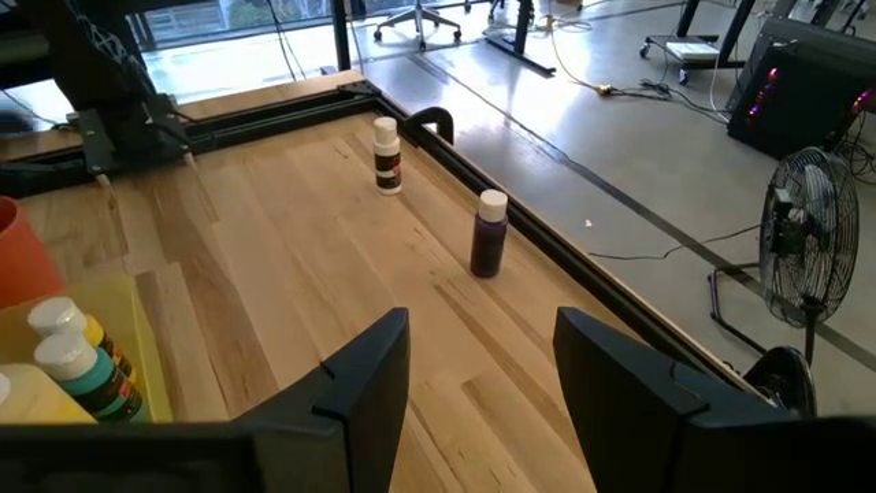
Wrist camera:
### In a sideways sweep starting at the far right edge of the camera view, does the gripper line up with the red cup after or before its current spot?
After

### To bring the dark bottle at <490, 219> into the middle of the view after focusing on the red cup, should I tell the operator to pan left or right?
Right

